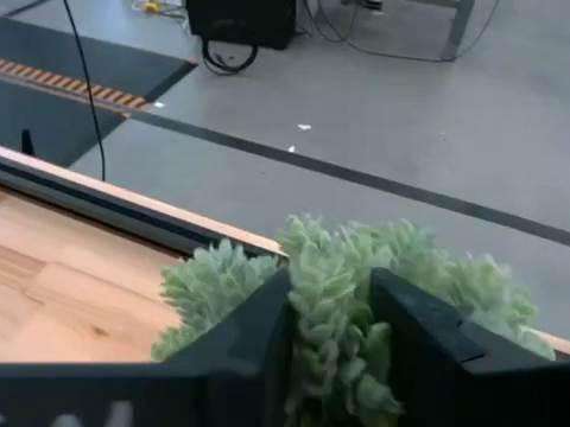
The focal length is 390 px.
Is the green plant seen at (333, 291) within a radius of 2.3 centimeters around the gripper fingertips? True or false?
True
